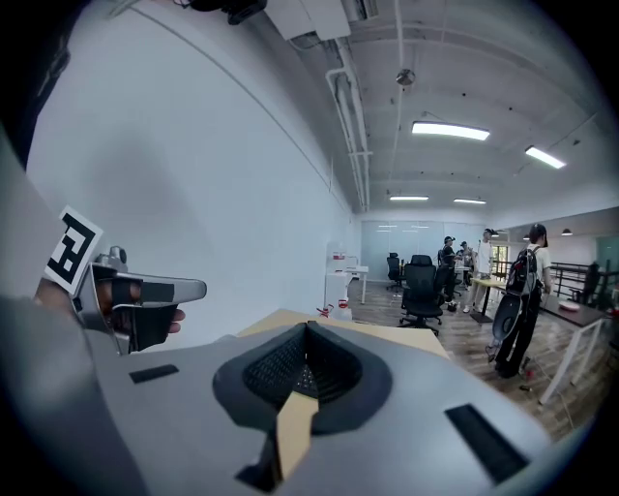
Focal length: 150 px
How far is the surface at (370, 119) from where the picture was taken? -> 203 centimeters, roughly.
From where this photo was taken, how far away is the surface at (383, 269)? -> 447 centimeters.
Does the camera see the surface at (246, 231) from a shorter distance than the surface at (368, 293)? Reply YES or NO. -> YES
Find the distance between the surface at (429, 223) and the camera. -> 389 centimeters.
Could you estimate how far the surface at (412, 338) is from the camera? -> Close to 60 centimeters.
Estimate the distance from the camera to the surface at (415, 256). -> 196 centimeters from the camera.
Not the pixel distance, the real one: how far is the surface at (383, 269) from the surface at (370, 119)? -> Roughly 411 centimeters.
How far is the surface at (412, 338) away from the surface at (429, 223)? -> Close to 488 centimeters.
